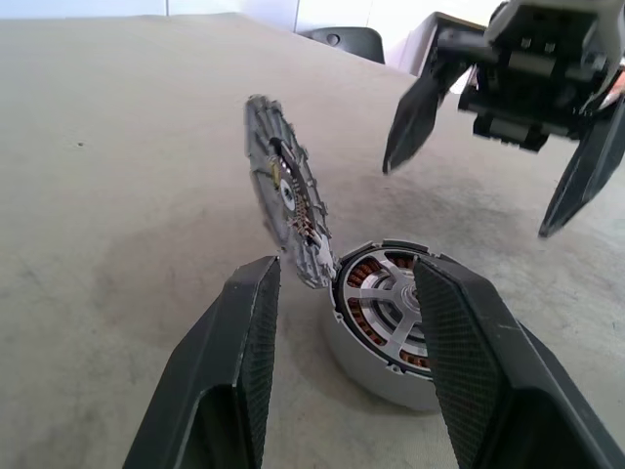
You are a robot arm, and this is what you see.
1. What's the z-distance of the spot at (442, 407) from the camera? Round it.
~8cm
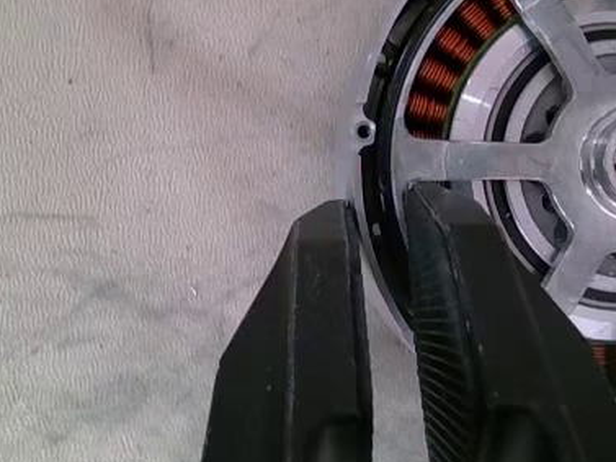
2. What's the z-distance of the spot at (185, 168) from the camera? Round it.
~13cm
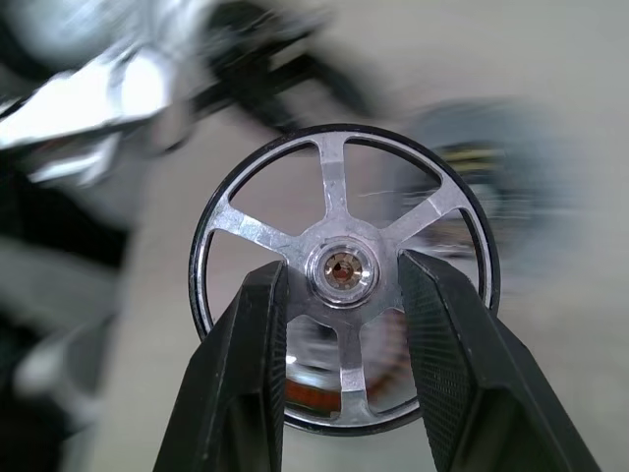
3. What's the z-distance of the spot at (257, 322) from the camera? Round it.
~7cm
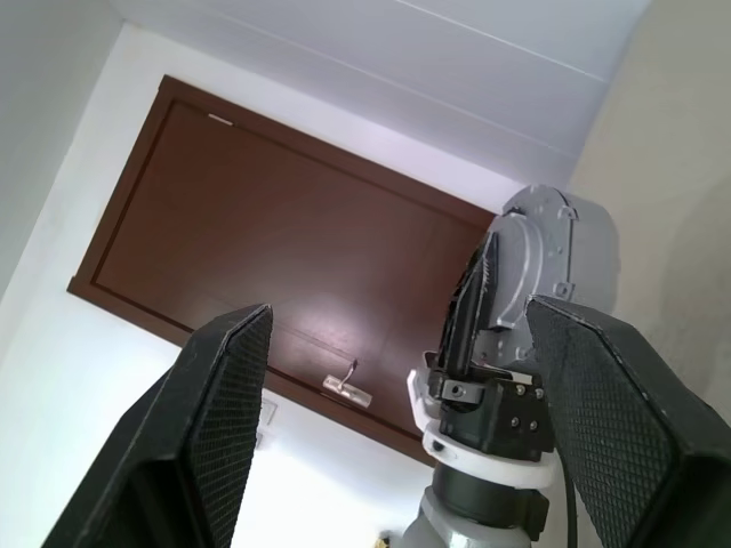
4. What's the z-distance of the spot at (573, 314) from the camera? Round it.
~8cm
